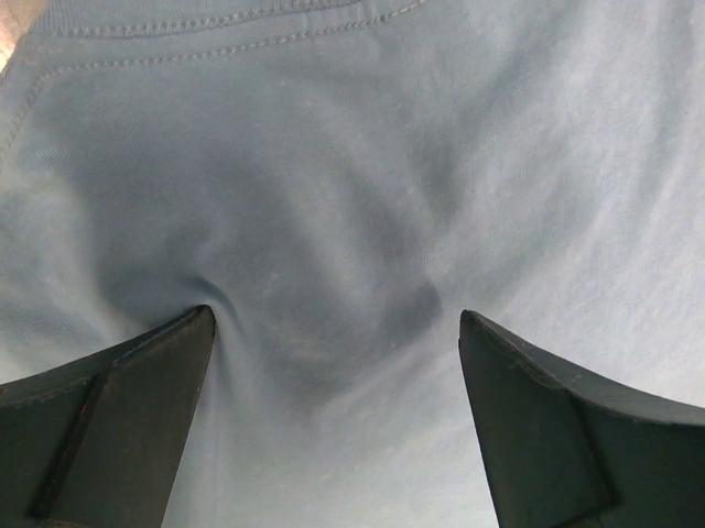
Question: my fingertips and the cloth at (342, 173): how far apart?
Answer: approx. 49 millimetres

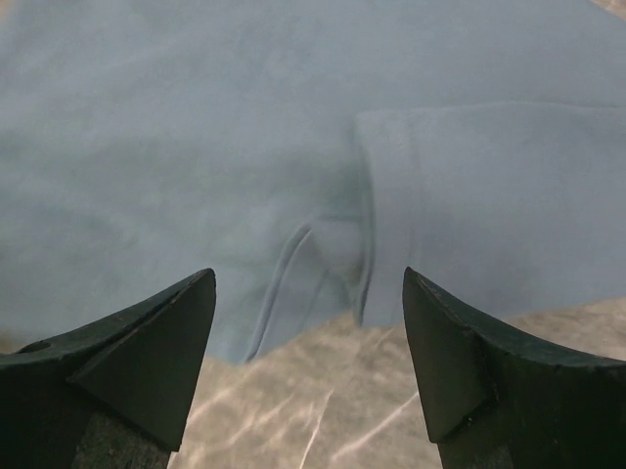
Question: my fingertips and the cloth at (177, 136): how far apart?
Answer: approx. 115 millimetres

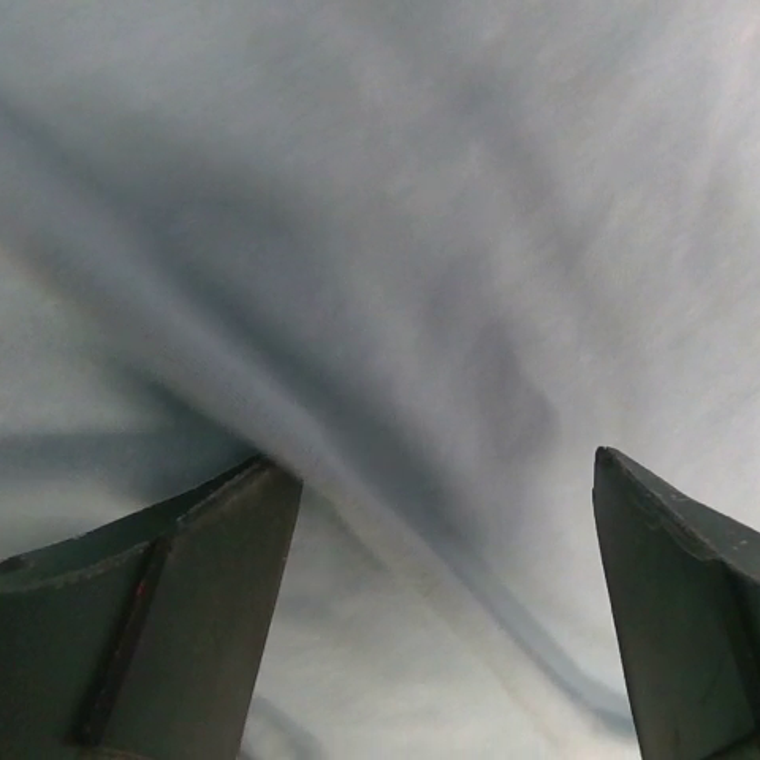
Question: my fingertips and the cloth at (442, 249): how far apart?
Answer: approx. 49 millimetres

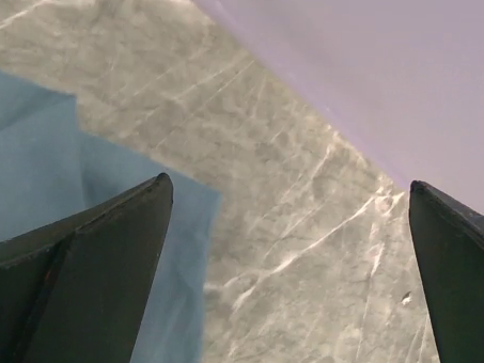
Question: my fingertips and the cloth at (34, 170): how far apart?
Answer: approx. 148 millimetres

